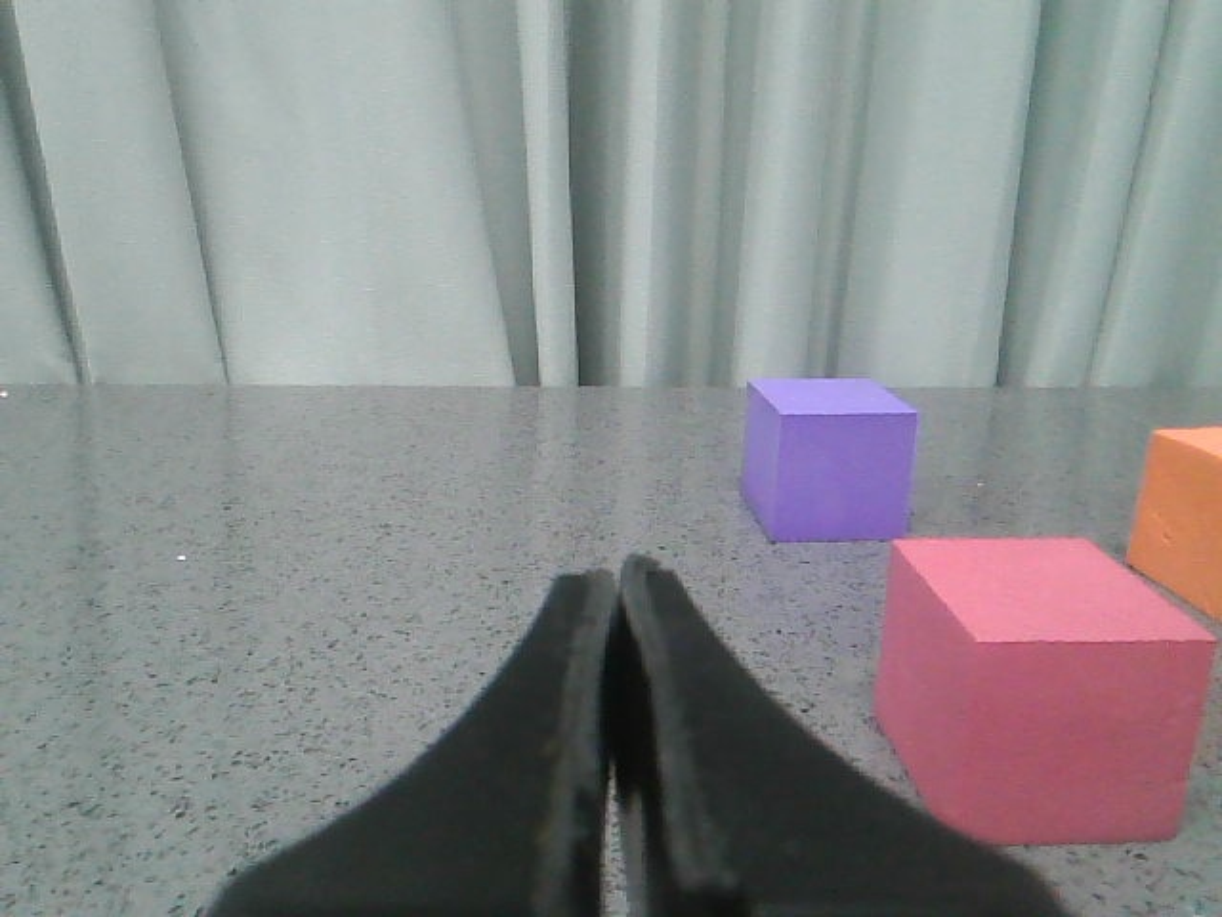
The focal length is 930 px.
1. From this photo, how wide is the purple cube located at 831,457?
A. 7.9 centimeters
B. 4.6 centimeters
A
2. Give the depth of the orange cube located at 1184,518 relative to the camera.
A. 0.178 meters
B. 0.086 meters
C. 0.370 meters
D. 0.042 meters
C
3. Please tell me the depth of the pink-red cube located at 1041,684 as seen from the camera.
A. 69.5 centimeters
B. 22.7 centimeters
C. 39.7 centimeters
B
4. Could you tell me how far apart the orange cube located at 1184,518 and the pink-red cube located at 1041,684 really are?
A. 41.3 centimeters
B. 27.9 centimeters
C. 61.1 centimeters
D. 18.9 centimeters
D
